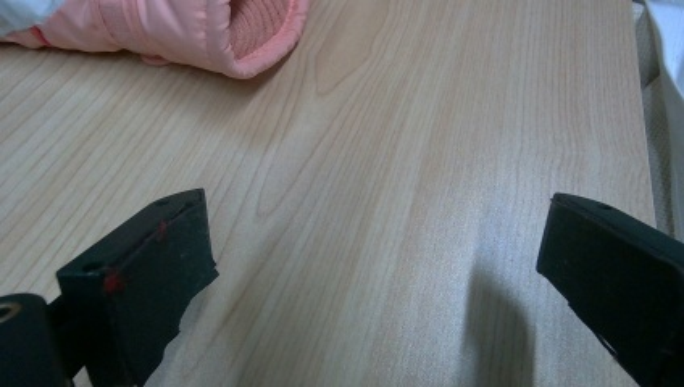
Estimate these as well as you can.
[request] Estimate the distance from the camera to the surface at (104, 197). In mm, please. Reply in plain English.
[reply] I'd say 123 mm.
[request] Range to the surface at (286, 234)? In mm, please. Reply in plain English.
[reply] I'd estimate 115 mm.
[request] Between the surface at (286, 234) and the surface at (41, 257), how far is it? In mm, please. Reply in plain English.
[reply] 79 mm or so.
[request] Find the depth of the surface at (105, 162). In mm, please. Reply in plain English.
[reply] About 131 mm from the camera.
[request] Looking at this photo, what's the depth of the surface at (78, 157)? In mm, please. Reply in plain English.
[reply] Roughly 132 mm from the viewpoint.
